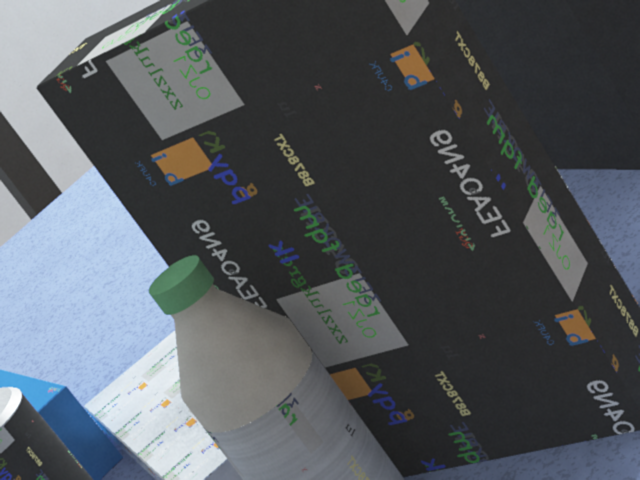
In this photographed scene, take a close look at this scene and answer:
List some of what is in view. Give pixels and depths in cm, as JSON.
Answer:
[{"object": "bottle", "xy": [262, 387], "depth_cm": 69.5}]

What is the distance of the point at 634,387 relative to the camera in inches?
27.64

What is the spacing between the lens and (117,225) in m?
1.526

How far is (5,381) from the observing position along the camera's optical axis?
1.085 metres

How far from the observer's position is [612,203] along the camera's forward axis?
0.925m

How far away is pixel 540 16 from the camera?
909 mm

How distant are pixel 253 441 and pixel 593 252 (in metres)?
0.191

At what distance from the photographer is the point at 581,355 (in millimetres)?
694

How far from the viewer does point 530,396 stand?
72.3 cm

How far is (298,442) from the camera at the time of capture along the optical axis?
707 mm

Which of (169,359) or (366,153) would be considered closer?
(366,153)

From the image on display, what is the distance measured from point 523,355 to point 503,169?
104 mm

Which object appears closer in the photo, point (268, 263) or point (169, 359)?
point (268, 263)

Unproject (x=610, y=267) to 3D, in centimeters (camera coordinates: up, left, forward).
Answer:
(-1.4, -14.5, 71.6)

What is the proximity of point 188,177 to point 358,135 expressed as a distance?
103 millimetres

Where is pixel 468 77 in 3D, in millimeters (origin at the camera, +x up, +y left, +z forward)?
(74, -68, 655)

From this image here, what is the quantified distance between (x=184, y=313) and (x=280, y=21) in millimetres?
152

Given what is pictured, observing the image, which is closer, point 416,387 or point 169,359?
point 416,387
